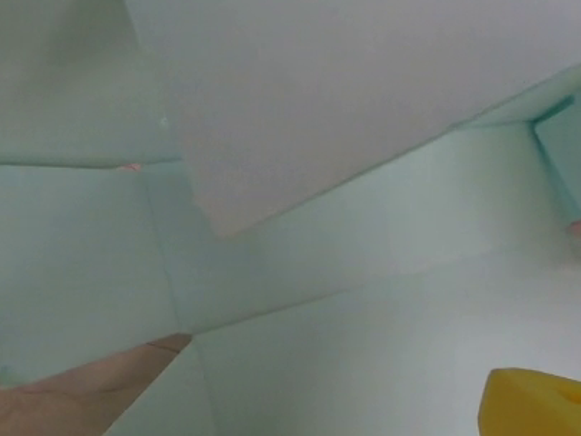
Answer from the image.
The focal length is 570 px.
A string stretched from the point at (200, 340) to the box floor at pixel (370, 387) would measure 2.0in.
The actual distance between the point at (277, 320) and the point at (441, 363) is close to 2.1in.
The z-distance from the camera to the box floor at pixel (370, 387) is 6.2in.
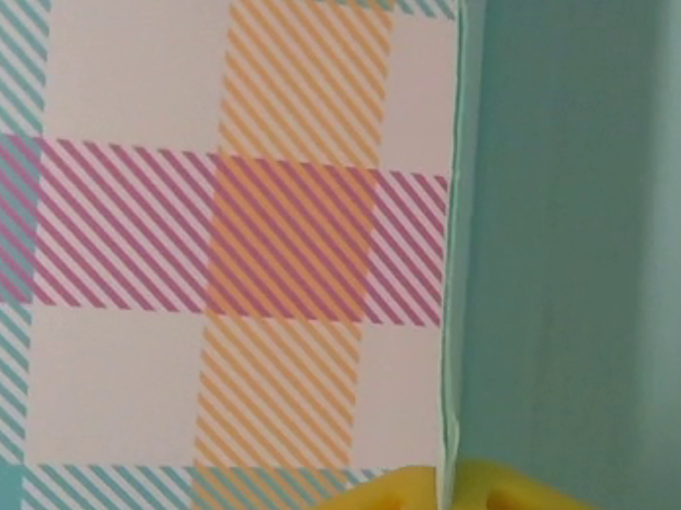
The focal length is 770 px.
A string stretched from the point at (48, 491) to the point at (356, 473) would measure 6.6in.
The actual distance between the point at (171, 316) and the point at (409, 30) is close to 8.0in.
The z-distance from the camera to the point at (356, 473) is 18.0in.
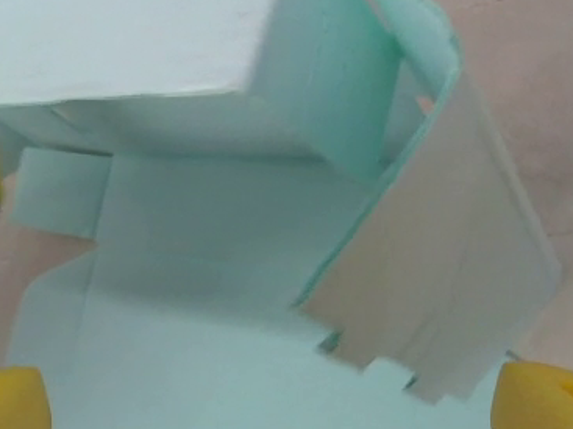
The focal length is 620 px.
A string stretched from the point at (561, 245) to the flat box floor at pixel (220, 415) would measure 4.7in.
The actual distance between the point at (22, 74) and the point at (567, 197) is close to 5.5in.
The z-distance from the camera to the flat box floor at pixel (220, 415) is 8.2in.
